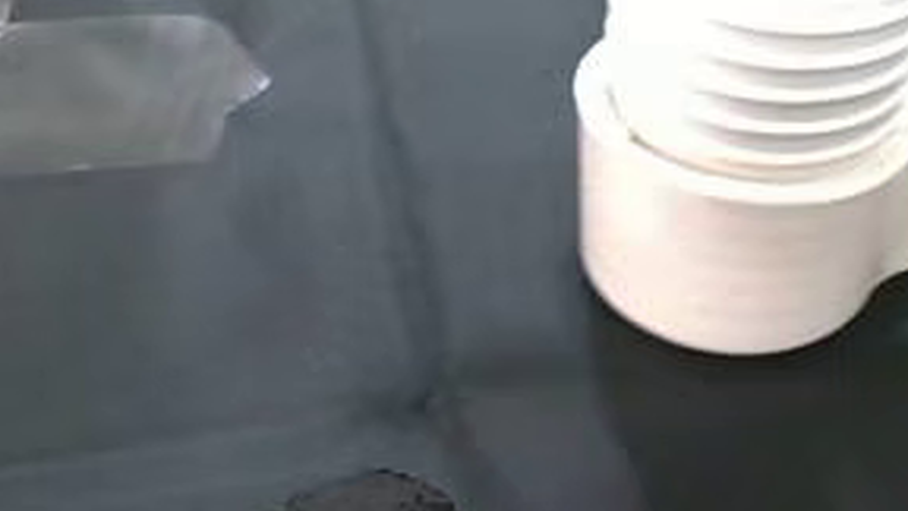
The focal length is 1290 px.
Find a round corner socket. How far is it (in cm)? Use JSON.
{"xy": [723, 263], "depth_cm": 21.5}
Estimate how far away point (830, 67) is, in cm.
19.2
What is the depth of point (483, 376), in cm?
22.7
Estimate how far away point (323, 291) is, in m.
0.240
